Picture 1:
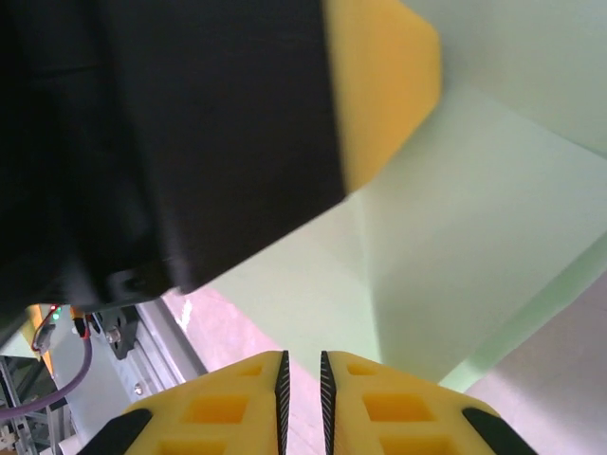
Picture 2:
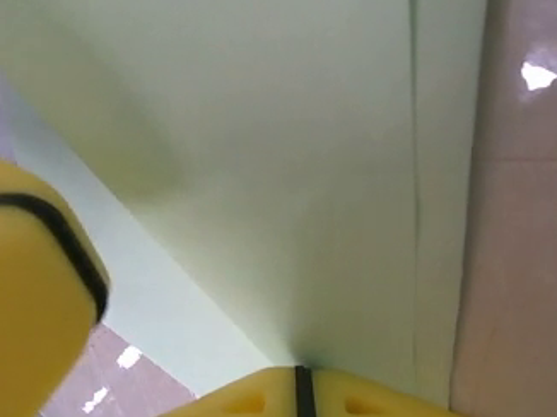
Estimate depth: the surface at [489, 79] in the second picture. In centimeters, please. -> The camera is 5.3 centimetres from the surface at [489, 79] in the second picture.
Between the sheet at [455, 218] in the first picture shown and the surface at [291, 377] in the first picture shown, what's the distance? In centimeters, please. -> roughly 10.2 centimetres
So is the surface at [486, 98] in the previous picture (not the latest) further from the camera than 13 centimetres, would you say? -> no
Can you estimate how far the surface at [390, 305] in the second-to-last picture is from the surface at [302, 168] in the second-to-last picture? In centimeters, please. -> Just about 6.6 centimetres.
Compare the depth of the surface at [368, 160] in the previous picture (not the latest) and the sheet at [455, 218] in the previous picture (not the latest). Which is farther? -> The sheet at [455, 218] in the previous picture (not the latest) is further.
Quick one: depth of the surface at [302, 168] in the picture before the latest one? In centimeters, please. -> I'd say 6.2 centimetres.
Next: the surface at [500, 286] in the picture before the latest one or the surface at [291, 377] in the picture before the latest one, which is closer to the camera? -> The surface at [500, 286] in the picture before the latest one, I think.
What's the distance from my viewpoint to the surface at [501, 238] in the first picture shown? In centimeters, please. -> Close to 8.5 centimetres.
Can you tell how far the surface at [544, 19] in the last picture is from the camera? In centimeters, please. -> Its depth is about 4.8 centimetres.
